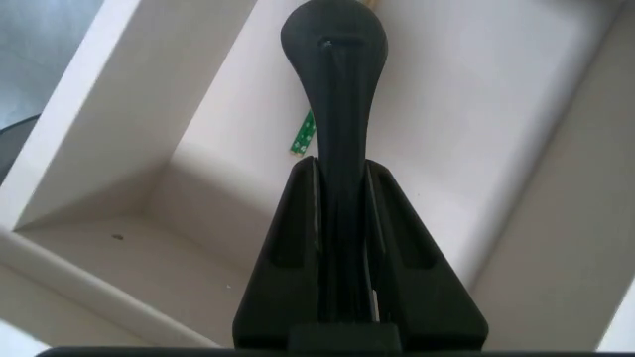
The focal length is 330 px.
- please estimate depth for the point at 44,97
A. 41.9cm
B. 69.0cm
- B. 69.0cm
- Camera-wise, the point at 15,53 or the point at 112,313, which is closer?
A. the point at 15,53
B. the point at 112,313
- B. the point at 112,313
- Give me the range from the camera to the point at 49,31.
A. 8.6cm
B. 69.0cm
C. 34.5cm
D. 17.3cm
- B. 69.0cm
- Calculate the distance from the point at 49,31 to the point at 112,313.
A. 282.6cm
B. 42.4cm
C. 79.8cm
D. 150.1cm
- C. 79.8cm
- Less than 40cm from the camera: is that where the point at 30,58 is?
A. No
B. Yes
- A. No
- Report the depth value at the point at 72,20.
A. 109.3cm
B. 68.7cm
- B. 68.7cm
